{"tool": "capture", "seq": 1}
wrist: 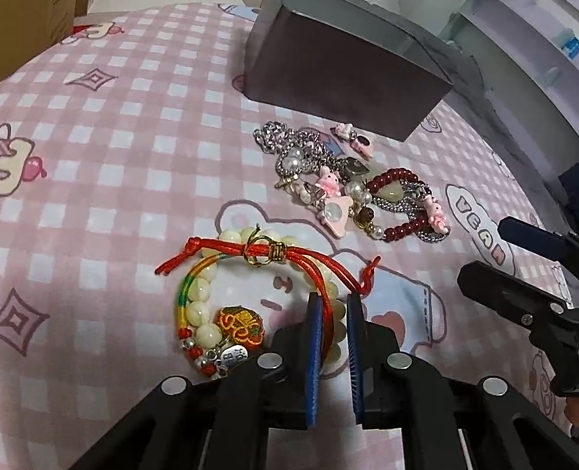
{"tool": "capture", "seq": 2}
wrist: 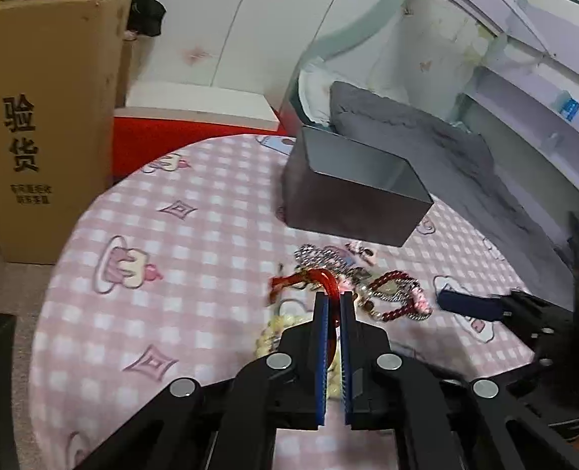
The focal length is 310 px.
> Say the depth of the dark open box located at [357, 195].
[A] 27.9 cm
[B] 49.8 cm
A
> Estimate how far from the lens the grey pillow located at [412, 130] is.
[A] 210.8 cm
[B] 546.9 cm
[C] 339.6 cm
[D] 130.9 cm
D
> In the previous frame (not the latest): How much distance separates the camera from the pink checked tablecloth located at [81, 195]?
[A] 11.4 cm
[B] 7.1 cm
A
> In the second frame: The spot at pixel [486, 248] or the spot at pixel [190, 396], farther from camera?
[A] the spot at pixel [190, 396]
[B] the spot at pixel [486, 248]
B
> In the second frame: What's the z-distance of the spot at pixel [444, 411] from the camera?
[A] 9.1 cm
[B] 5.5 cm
B
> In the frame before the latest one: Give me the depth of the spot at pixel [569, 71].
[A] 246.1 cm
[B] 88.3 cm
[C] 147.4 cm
B
